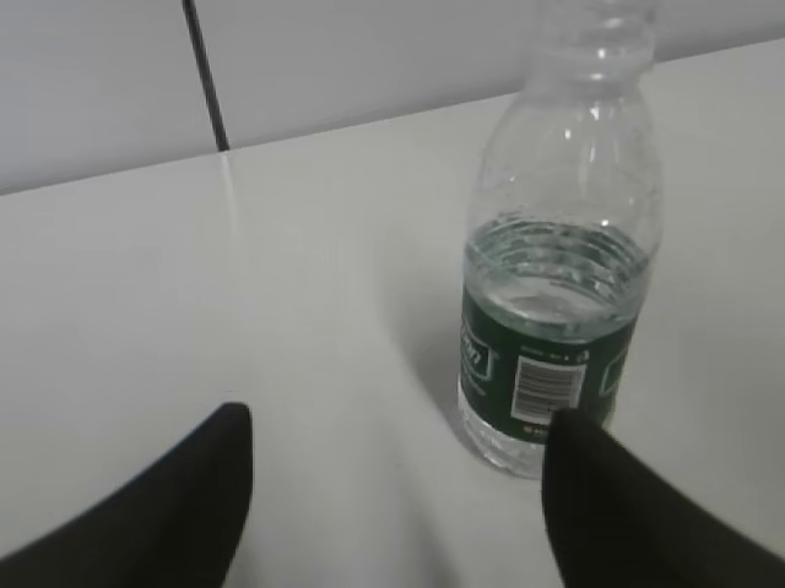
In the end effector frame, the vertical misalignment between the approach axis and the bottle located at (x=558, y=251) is 0.5 inches up.
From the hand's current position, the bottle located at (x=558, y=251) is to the right.
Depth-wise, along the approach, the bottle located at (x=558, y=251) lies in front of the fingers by 3.0 inches.
